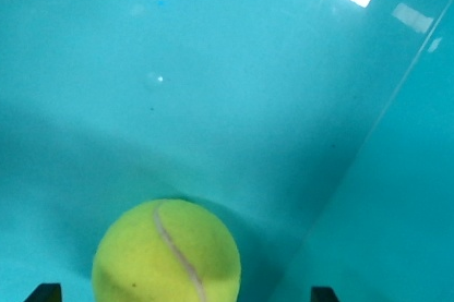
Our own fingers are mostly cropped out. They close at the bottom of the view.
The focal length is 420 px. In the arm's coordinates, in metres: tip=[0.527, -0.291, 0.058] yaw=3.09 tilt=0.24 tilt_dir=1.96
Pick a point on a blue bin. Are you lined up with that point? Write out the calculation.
Blue bin: pixel (322, 61)
Going straight down, the gripper lands at: (189, 291)
Gap right in the picture ≈ 0.066 m
Gap up in the picture ≈ 0.082 m
Picture right, in the arm's axes = (cos(yaw), sin(yaw)) = (cos(3.09), sin(3.09)) = (-0.999, 0.052)
Picture up, in the arm's axes = (-sin(yaw), cos(yaw)) = (-0.052, -0.999)
Move = gap right × picture right + gap up × picture up = 0.066 × (-0.999, 0.052) + 0.082 × (-0.052, -0.999) = (-0.070, -0.078) m
Goal = tip + move = (0.527, -0.291) + (-0.070, -0.078) = (0.457, -0.369) m
Distance to move = √((-0.070)² + (-0.078)²) = 0.105 m
Lined up (within 0.02 m)? 0.105 ≥ 0.02, so no
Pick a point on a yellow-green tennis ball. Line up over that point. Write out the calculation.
Yellow-green tennis ball: pixel (167, 268)
Going straight down, the gripper lands at: (189, 291)
Gap right in the picture ≈ -0.008 m
Gap up in the picture ≈ 0.009 m
Picture right, in the arm's axes = (cos(yaw), sin(yaw)) = (cos(3.09), sin(3.09)) = (-0.999, 0.052)
Picture up, in the arm's axes = (-sin(yaw), cos(yaw)) = (-0.052, -0.999)
Move = gap right × picture right + gap up × picture up = -0.008 × (-0.999, 0.052) + 0.009 × (-0.052, -0.999) = (0.008, -0.009) m
Goal = tip + move = (0.527, -0.291) + (0.008, -0.009) = (0.535, -0.300) m
Distance to move = √(0.008² + (-0.009)²) = 0.012 m
Already lined up (within 0.02 m)? 0.012 < 0.02, so yes
